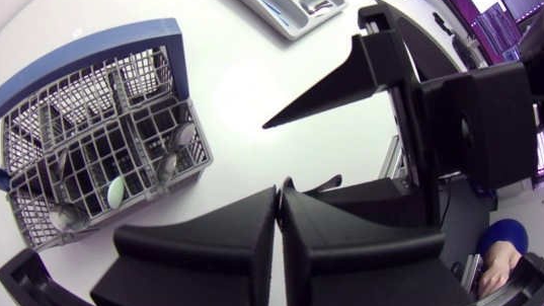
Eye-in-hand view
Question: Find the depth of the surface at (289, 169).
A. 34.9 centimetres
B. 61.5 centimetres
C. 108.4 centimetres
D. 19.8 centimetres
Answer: A. 34.9 centimetres

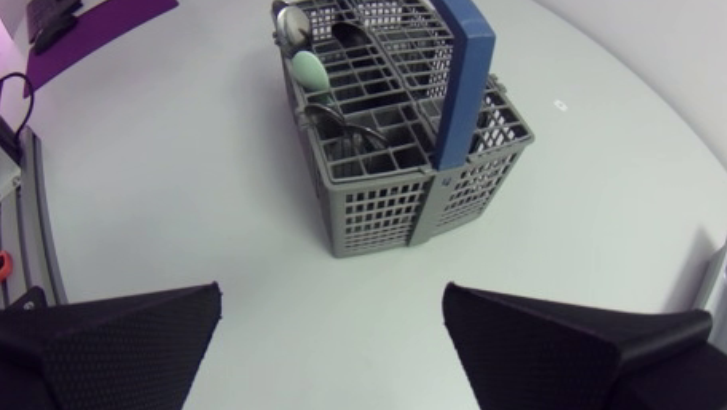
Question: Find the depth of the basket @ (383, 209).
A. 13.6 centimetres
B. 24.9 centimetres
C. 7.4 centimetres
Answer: B. 24.9 centimetres

